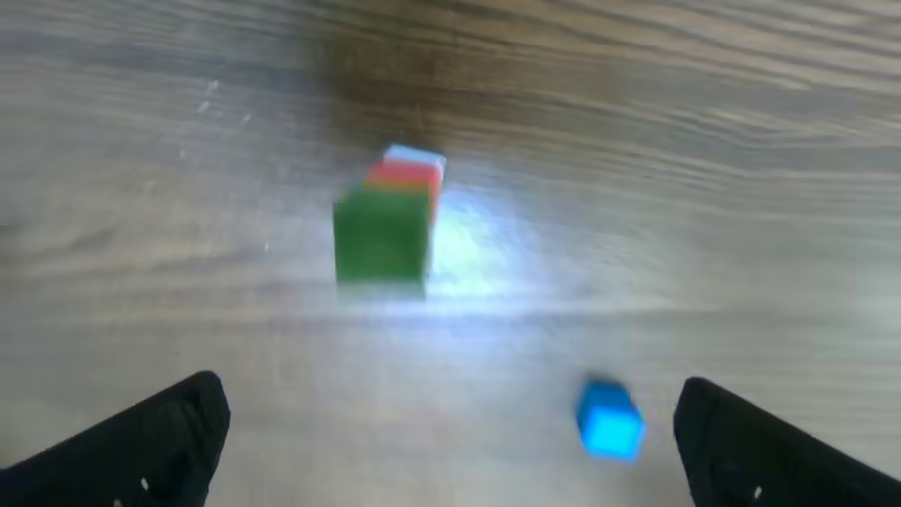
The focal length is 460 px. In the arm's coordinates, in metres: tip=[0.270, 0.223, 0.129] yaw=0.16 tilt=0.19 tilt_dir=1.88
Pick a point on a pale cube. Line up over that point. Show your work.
Pale cube: pixel (417, 152)
Spot straight below the gripper: (461, 232)
Gap right in the picture ≈ -0.022 m
Gap up in the picture ≈ 0.040 m
Picture right, in the arm's axes = (cos(yaw), sin(yaw)) = (cos(0.16), sin(0.16)) = (0.987, 0.159)
Picture up, in the arm's axes = (-sin(yaw), cos(yaw)) = (-0.159, 0.987)
Move = gap right × picture right + gap up × picture up = -0.022 × (0.987, 0.159) + 0.040 × (-0.159, 0.987) = (-0.028, 0.036) m
New position = tip + move = (0.270, 0.223) + (-0.028, 0.036) = (0.242, 0.259) m
Distance to move = √((-0.028)² + 0.036²) = 0.046 m
Lined up already (within 0.02 m)? 0.046 ≥ 0.02, so no
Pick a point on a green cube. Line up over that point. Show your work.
Green cube: pixel (380, 237)
Spot straight below the gripper: (461, 232)
Gap right in the picture ≈ -0.021 m
Gap up in the picture ≈ 0.025 m
Picture right, in the arm's axes = (cos(yaw), sin(yaw)) = (cos(0.16), sin(0.16)) = (0.987, 0.159)
Picture up, in the arm's axes = (-sin(yaw), cos(yaw)) = (-0.159, 0.987)
Move = gap right × picture right + gap up × picture up = -0.021 × (0.987, 0.159) + 0.025 × (-0.159, 0.987) = (-0.025, 0.021) m
New position = tip + move = (0.270, 0.223) + (-0.025, 0.021) = (0.245, 0.244) m
Distance to move = √((-0.025)² + 0.021²) = 0.033 m
Lined up already (within 0.02 m)? 0.033 ≥ 0.02, so no
